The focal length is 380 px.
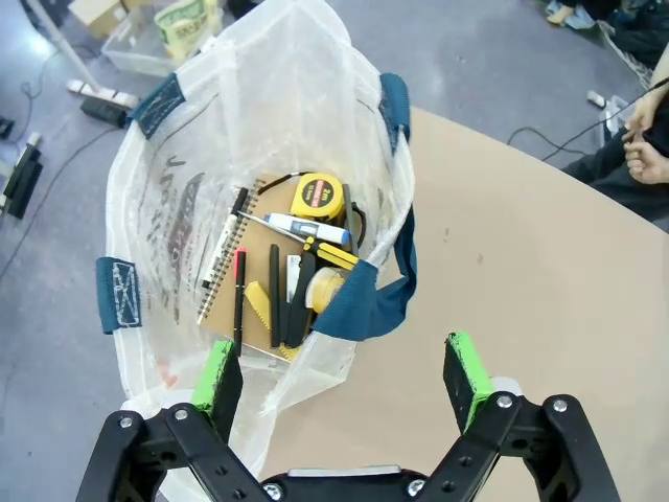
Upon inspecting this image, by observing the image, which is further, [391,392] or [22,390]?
[22,390]

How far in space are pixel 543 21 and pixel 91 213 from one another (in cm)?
271.1

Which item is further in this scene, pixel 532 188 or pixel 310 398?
pixel 532 188

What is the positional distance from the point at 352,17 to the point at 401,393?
6.188ft

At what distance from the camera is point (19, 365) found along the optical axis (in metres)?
1.235

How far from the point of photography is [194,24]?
1575 millimetres

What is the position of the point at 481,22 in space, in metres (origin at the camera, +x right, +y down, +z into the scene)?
(0.829, -1.317, 1.748)

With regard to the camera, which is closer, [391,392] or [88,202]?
[391,392]

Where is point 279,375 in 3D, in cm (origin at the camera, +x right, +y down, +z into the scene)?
(-6.6, 14.6, 44.5)

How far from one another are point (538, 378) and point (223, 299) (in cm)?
43.3

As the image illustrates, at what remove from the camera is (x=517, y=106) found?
5.329 feet

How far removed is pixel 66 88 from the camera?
156.7 cm

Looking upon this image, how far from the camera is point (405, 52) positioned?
1.661 meters

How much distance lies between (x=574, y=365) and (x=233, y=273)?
48.8cm

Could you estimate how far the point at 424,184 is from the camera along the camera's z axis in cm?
50.6

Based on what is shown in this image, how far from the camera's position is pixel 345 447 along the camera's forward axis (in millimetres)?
432

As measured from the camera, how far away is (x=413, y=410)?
17.44 inches

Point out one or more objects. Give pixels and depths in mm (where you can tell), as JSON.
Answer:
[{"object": "yellow tape measure", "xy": [316, 195], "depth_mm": 447}, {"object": "shopping bag", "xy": [179, 209]}, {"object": "spiral notebook", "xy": [222, 274], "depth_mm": 457}]
